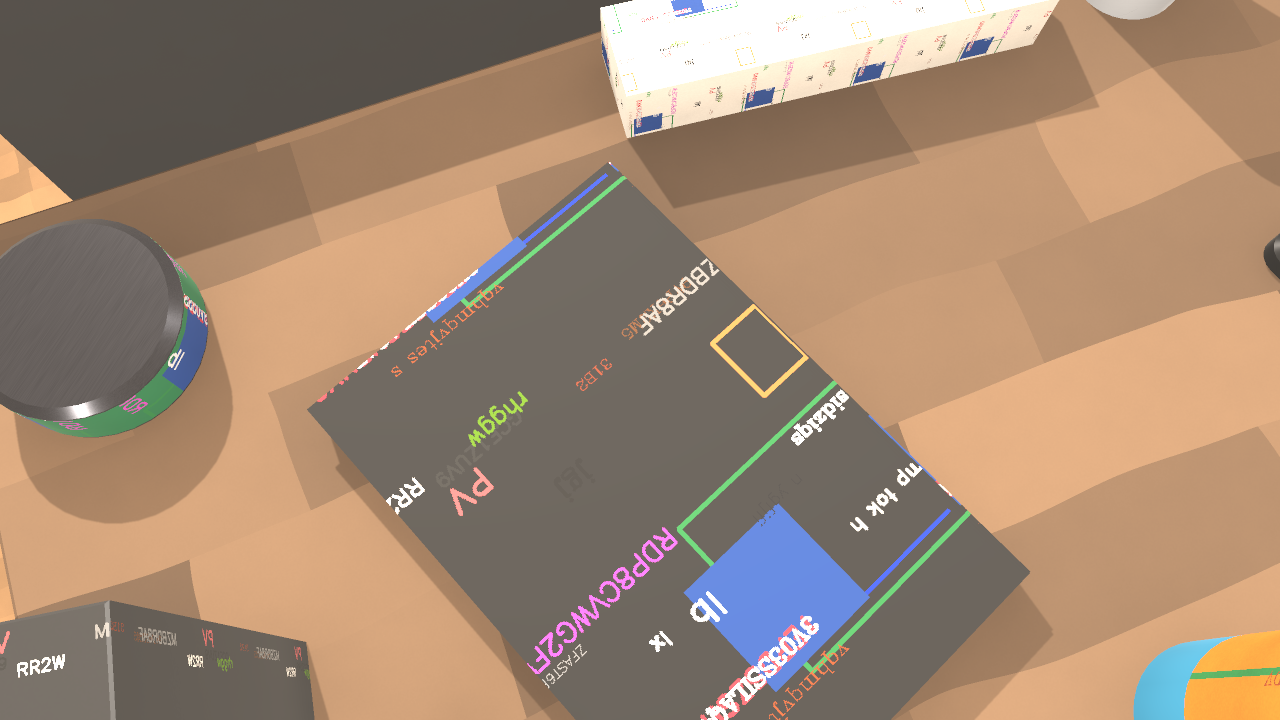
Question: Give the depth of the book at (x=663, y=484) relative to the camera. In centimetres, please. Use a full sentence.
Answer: The z-distance from the camera to the book at (x=663, y=484) is 42.1 centimetres.

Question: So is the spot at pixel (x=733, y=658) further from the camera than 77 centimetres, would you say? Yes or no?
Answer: no

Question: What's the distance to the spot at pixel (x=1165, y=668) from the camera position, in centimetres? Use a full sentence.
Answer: The photo places the spot at pixel (x=1165, y=668) at a depth of 40.3 centimetres.

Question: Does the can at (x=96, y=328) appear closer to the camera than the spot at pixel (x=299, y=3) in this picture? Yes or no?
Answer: yes

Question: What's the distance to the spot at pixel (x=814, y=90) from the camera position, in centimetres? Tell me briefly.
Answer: The depth of the spot at pixel (x=814, y=90) is 49.2 centimetres.

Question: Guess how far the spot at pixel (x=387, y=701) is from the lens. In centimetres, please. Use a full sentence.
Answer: The camera sees the spot at pixel (x=387, y=701) at a depth of 41.3 centimetres.

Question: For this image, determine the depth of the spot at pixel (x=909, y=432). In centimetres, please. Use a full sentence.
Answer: The spot at pixel (x=909, y=432) lies at roughly 44.7 centimetres from the camera.

